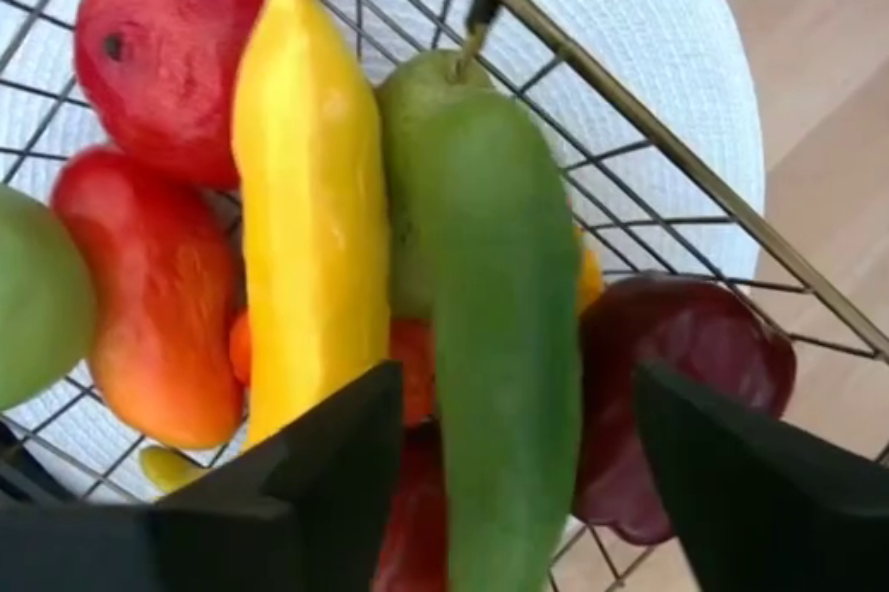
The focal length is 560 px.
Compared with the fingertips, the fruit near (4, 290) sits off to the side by 13.7 centimetres left.
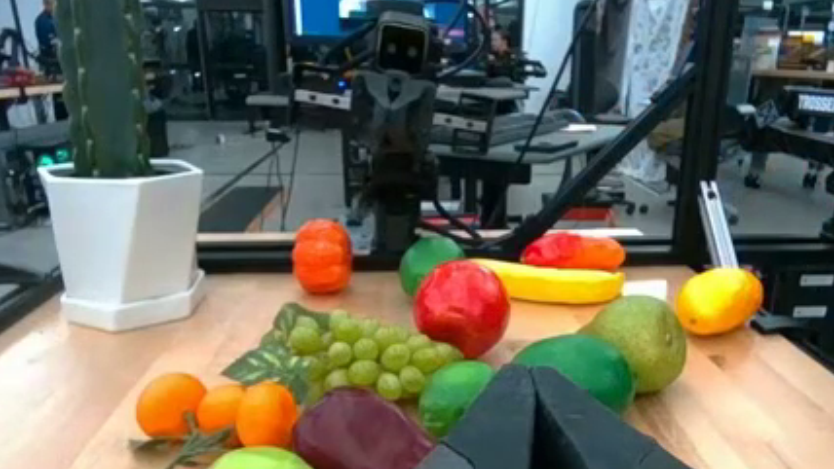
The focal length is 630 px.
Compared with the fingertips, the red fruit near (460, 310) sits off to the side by 1.8 centimetres left.
